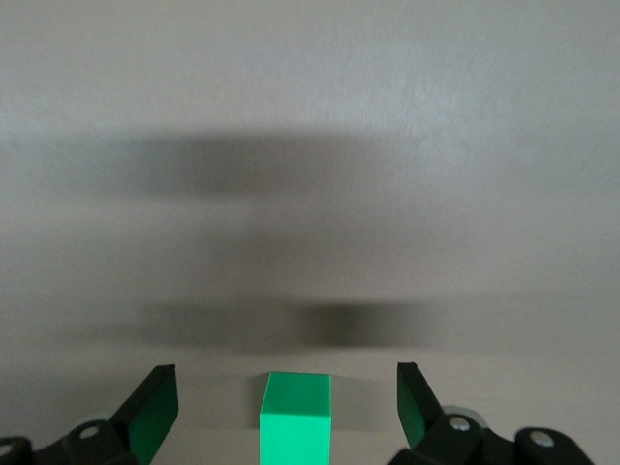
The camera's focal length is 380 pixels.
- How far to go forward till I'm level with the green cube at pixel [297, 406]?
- Roughly 1.8 cm.
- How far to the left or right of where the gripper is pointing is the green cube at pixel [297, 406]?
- 0.4 cm right.
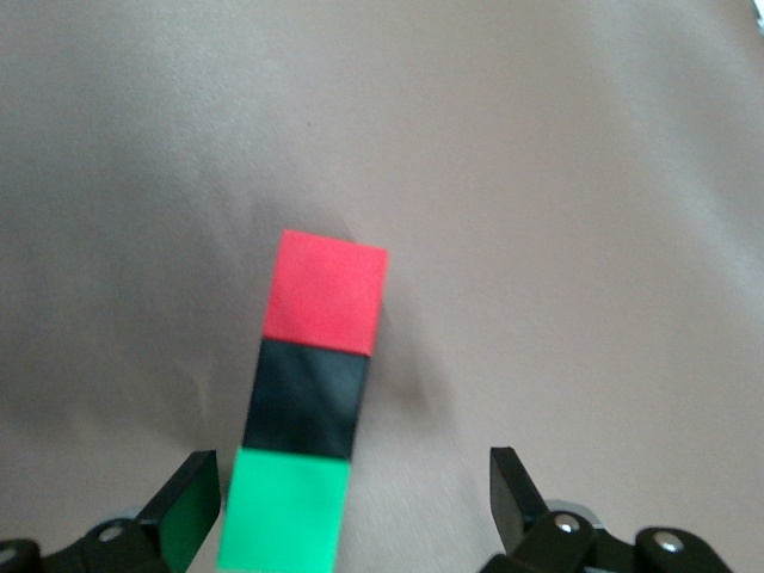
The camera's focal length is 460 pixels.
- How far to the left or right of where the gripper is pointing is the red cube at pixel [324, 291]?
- 0.8 cm left.
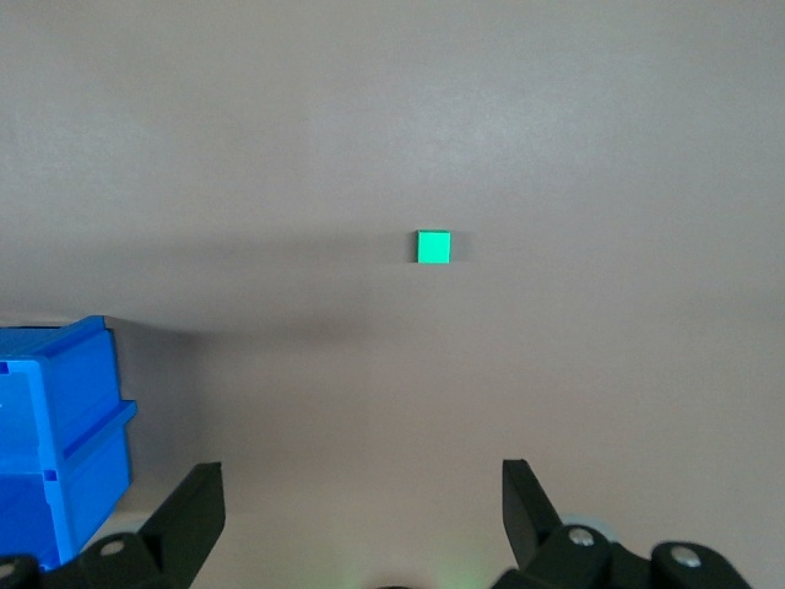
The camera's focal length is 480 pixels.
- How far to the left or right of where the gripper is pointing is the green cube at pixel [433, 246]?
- 5.7 cm right.
